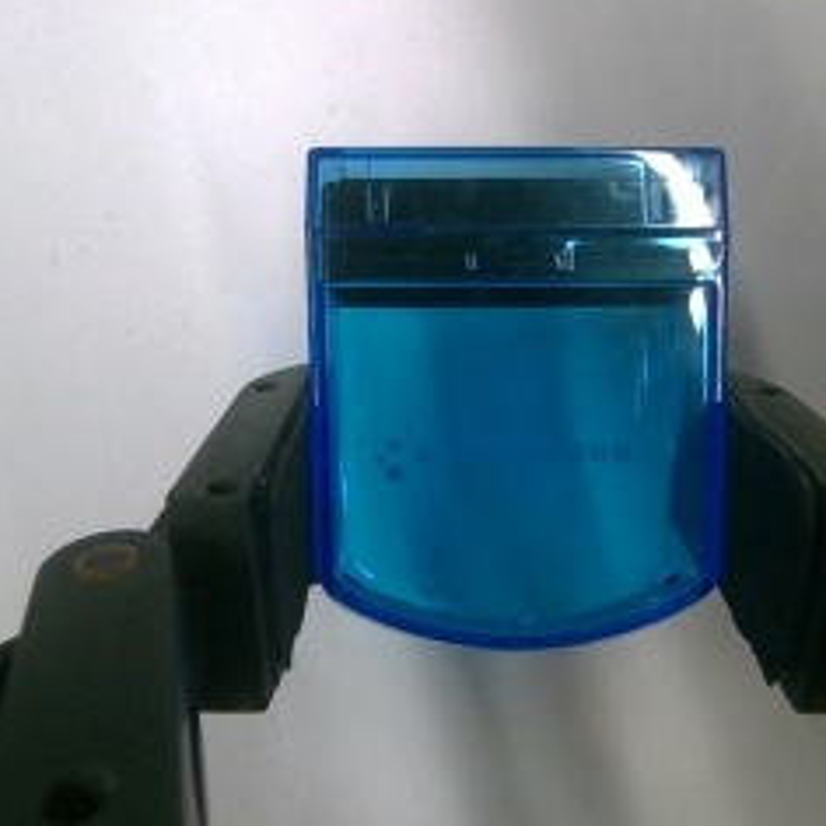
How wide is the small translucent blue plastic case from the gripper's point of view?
1.9 inches
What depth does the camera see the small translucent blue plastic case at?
3.4 inches
